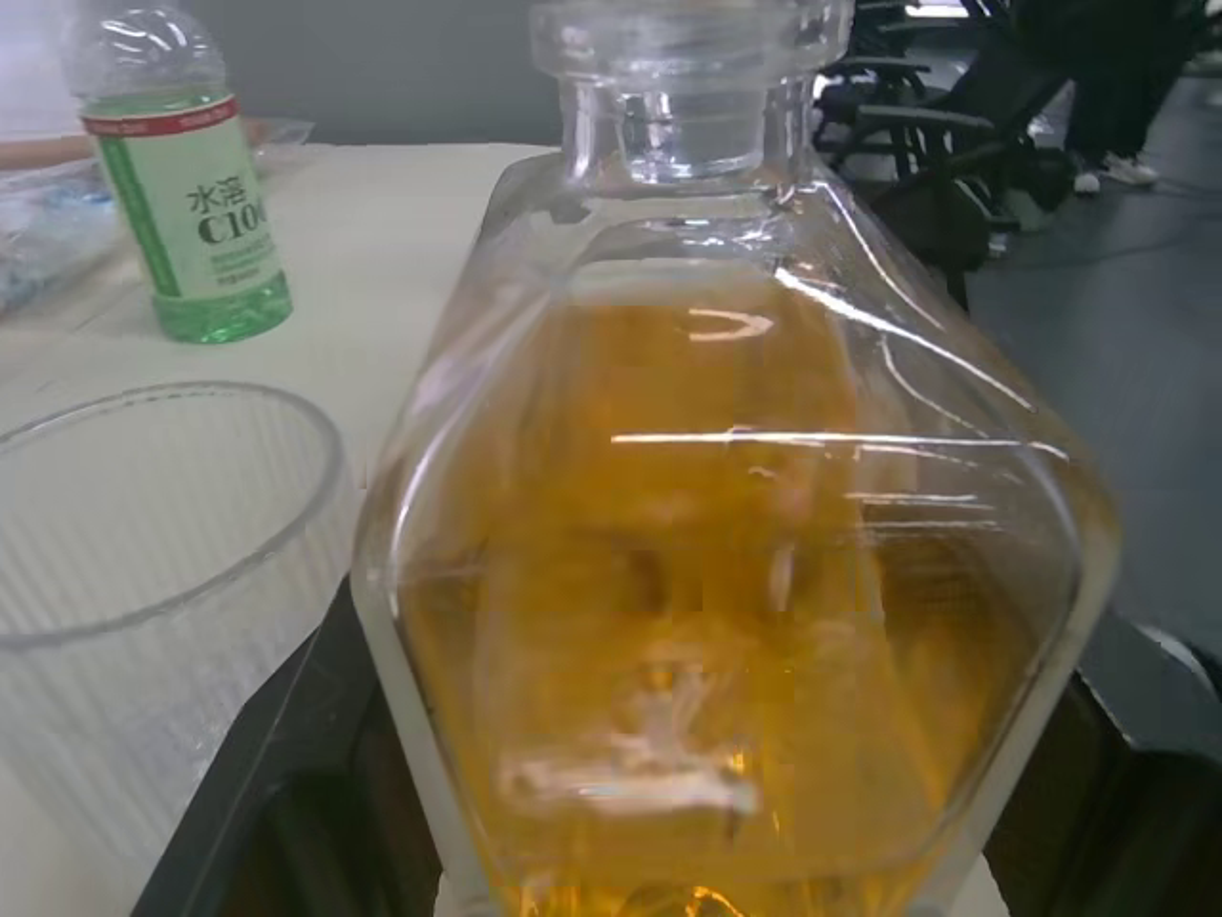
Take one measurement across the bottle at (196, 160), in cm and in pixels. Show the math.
Real size ≈ 5.8 cm
Edge pixels: (113, 190), (245, 144)
Apparent size = √((245 − 113)² + (190 − 144)²) = 140 px
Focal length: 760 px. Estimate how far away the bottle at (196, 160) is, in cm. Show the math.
Depth = focal length × real size / apparent size = 760 × 5.8 / 140 = 31.5 cm
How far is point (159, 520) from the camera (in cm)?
15.2
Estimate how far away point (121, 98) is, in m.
0.301
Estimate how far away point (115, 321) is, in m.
0.378
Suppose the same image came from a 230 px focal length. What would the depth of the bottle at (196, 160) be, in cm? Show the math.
Depth = focal length × real size / apparent size = 230 × 5.8 / 140 = 9.5 cm
